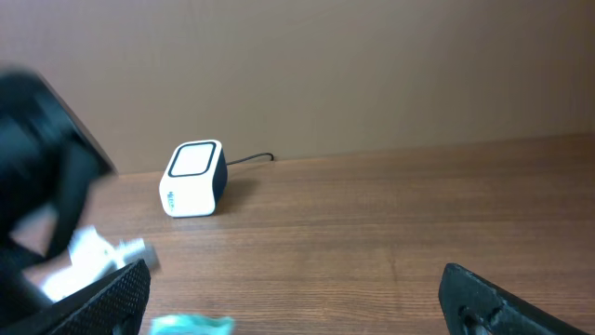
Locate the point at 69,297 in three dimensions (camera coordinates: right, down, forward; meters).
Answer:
(-0.053, 0.031, 0.070)

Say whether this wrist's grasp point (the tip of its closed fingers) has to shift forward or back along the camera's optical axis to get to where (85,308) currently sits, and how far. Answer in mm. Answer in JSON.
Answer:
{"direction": "back", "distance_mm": 28}

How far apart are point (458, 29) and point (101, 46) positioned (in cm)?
66.1

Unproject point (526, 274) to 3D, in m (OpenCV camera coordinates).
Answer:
(0.237, 0.110, 0.305)

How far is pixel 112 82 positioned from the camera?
60.8cm

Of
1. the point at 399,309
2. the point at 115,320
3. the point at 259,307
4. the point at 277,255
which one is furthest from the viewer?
the point at 277,255

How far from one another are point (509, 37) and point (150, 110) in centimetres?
69.3

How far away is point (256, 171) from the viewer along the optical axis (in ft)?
2.030

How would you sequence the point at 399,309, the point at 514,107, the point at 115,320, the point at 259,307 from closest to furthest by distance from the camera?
the point at 115,320 < the point at 399,309 < the point at 259,307 < the point at 514,107

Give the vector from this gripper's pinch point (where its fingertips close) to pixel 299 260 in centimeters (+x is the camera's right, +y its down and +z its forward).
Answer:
(0.6, 8.0, 27.5)

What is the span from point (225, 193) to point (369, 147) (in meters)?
0.305

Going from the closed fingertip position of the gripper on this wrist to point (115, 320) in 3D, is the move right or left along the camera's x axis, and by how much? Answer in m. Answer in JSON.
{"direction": "left", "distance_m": 0.047}

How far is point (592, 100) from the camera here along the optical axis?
552 mm

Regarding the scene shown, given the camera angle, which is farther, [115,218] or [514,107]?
[514,107]

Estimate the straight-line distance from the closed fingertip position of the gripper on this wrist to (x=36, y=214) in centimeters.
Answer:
12.8

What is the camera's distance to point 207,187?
469 millimetres

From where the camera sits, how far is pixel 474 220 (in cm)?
39.1

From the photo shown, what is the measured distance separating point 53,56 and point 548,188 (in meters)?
0.897

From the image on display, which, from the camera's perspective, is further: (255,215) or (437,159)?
(437,159)

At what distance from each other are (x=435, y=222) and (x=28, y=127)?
1.358 ft

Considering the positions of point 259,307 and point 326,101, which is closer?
point 259,307

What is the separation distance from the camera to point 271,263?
37.0cm

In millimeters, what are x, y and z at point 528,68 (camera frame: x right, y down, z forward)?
(421, -176, 537)

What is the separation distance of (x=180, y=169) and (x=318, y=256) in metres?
0.272

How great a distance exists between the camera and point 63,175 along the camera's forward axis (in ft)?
0.452

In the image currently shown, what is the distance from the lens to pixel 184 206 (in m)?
0.481

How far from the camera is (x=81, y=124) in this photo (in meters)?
0.649
